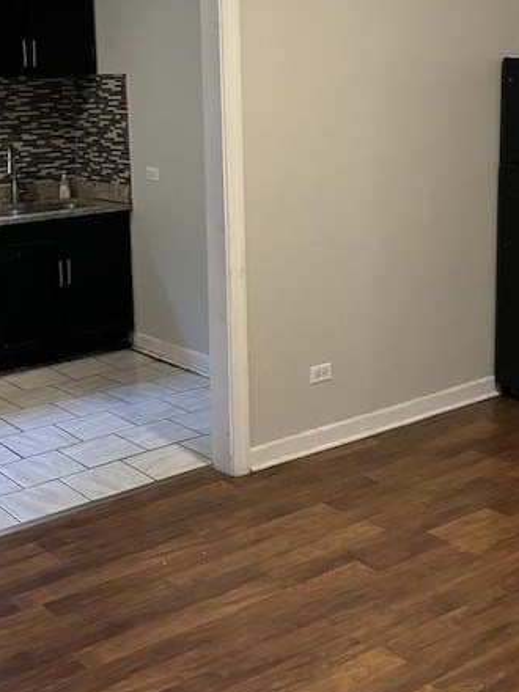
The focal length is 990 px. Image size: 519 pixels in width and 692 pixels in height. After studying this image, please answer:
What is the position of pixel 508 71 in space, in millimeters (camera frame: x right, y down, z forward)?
(1149, -1270, 4594)

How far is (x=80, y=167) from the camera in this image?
19.9 feet

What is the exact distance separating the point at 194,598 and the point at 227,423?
0.99m

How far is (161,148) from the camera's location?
537 centimetres

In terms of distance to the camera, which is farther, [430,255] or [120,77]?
[120,77]

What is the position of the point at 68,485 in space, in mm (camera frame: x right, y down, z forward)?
(-768, 554, 4003)

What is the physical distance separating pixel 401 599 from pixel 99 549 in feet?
3.39

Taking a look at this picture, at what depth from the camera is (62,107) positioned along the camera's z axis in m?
6.00

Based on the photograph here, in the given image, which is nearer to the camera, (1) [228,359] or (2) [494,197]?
(1) [228,359]

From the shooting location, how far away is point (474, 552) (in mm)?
3470

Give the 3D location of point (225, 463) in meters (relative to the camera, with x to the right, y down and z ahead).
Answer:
(-0.14, 0.47, 4.12)

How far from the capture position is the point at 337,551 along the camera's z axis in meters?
3.49

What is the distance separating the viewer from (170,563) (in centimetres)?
340

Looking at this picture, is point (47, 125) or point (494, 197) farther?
point (47, 125)

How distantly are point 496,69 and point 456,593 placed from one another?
254 centimetres

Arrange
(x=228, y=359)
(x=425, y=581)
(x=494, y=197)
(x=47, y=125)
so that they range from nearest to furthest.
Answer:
(x=425, y=581), (x=228, y=359), (x=494, y=197), (x=47, y=125)

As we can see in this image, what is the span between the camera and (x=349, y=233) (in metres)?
4.26

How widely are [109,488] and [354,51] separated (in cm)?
205

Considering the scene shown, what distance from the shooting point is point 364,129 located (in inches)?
166

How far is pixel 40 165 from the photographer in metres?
6.00

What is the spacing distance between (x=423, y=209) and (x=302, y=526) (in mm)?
1631

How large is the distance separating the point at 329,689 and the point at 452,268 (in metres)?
2.44

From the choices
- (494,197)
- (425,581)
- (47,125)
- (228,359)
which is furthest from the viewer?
(47,125)
